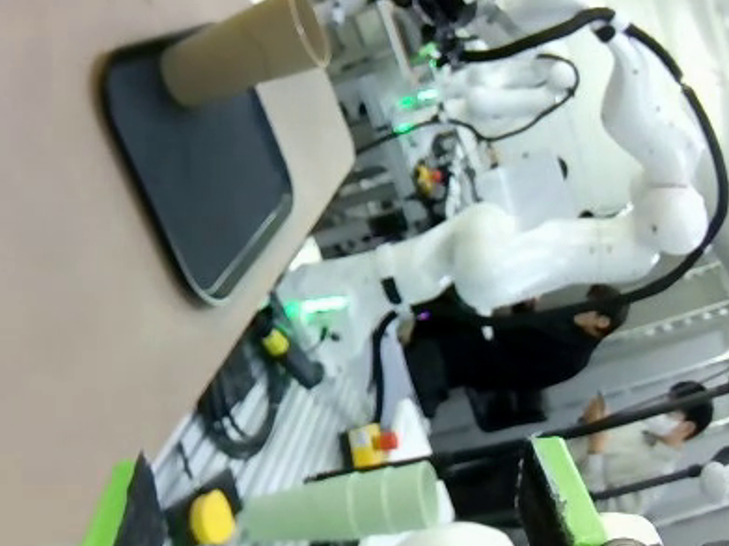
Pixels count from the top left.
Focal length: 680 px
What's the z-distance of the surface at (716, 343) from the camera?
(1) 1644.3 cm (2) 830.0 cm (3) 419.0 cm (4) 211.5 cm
3

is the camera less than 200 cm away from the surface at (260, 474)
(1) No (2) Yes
2

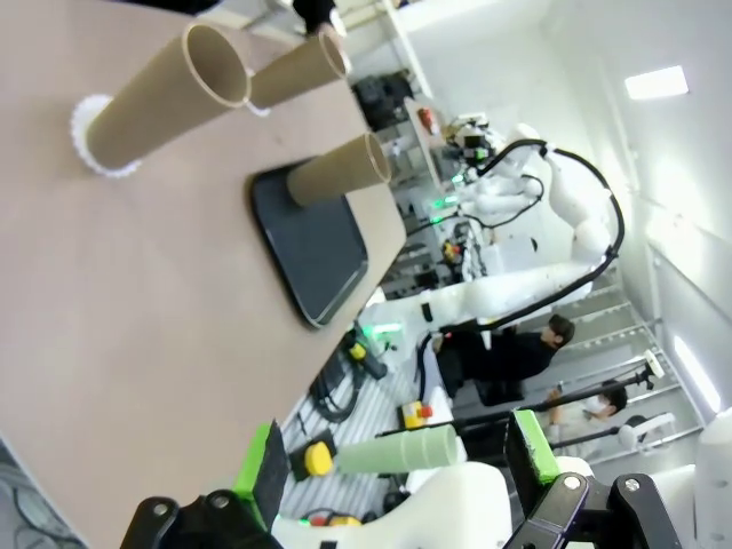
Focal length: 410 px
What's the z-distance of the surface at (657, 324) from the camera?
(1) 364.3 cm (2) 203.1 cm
1

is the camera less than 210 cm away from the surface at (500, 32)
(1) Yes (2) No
2

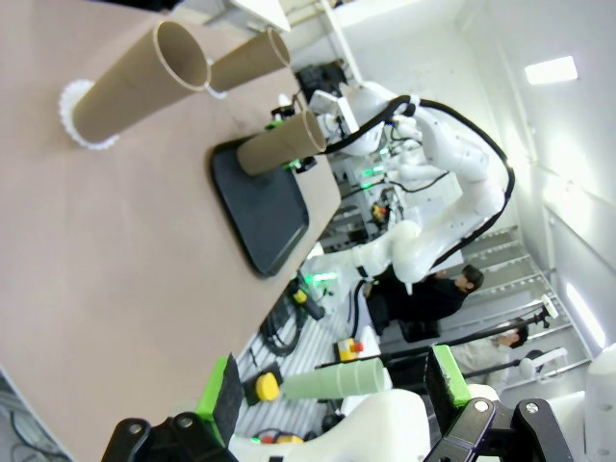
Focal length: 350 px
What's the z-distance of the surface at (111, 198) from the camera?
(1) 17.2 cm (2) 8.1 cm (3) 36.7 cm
3

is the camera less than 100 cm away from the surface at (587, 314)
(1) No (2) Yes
1

